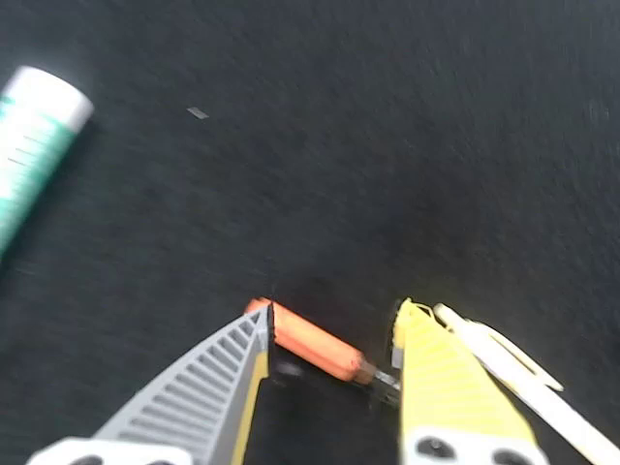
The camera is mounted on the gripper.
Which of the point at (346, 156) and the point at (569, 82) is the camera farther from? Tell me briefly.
The point at (569, 82) is farther.
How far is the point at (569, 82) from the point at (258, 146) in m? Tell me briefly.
It's about 0.172 m.
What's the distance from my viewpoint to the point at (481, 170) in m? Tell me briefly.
Its depth is about 0.210 m.
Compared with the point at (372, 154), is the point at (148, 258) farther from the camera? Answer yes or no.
no
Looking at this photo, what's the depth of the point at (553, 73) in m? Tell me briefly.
Looks like 0.233 m.
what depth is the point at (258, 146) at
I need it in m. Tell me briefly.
0.189 m from the camera.
